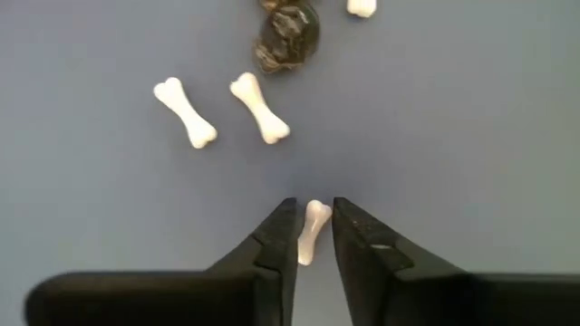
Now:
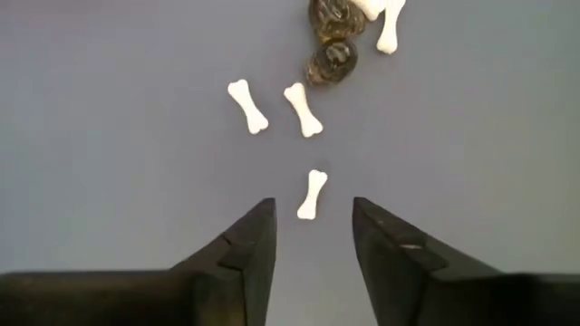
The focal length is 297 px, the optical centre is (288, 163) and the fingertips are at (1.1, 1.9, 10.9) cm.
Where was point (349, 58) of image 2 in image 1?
[307, 27]
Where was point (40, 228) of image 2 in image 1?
out of view
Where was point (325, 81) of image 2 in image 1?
[282, 64]
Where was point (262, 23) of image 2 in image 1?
[188, 0]
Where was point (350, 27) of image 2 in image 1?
out of view
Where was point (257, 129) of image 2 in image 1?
[203, 141]
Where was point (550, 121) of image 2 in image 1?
out of view
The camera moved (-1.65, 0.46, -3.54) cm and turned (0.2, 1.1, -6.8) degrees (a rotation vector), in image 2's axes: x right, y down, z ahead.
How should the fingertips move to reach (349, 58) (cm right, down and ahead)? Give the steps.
In image 1: (307, 27)
Lens distortion: small
With the camera's turn undone = (307, 27) rotated by (-0.2, -1.1, 6.8) degrees = (317, 31)
Disparity in x = 317 − 349 = -32 px
Pixels from centre = 317 − 288 = 29 px
Depth = (focal length × move right − pixels from centre × move ahead) / disparity = (297 × (-1.65) − 29 × (-3.54)) / (-32) = (-490.05 − (-102.66)) / (-32) = -387.39 / (-32) = 12.1 cm
Right of the camera = (x − centre x) × depth / focal length = (349 − 288) × 12.1 / 297 = 2.5 cm
Down from the camera = (y − centre y) × depth / focal length = (58 − 163) × 12.1 / 297 = -4.3 cm
Offset = (right, down, depth) − fingertips = (2.5, -4.3, 12.1) − (1.1, 1.9, 10.9) = (1.4, -6.2, 1.2) cm
Between the fingers? no
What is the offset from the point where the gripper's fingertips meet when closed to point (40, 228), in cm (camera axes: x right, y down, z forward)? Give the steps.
In image 1: out of view, so can't triangulate
Depth by eye ≈ 14.8 cm
Right of the camera ≈ -12.6 cm
Down from the camera ≈ 3.3 cm
Offset = (right, down, depth) − fingertips = (-12.6, 3.3, 14.8) − (1.1, 1.9, 10.9) = (-13.7, 1.4, 3.9) cm
Between the fingers? no
